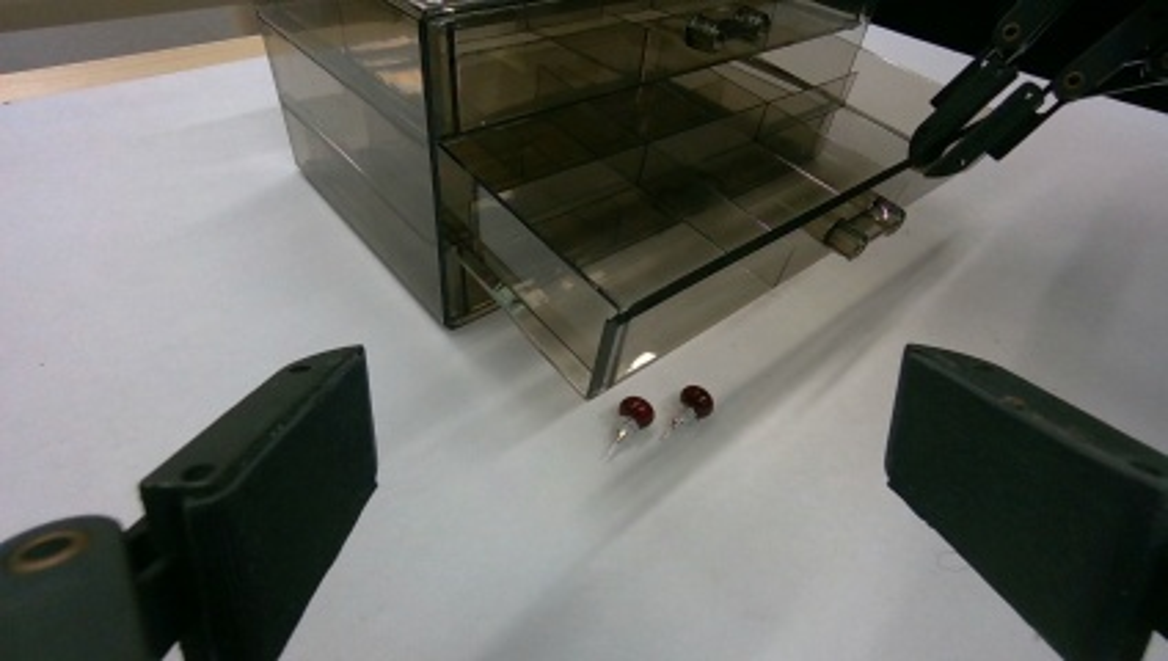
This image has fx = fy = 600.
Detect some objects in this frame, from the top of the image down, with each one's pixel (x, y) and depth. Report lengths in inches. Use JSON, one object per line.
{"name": "transparent gray drawer organizer", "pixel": [618, 180], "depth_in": 8.9}
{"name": "red earring", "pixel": [695, 403], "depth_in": 7.5}
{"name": "red earring", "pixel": [634, 414], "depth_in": 7.2}

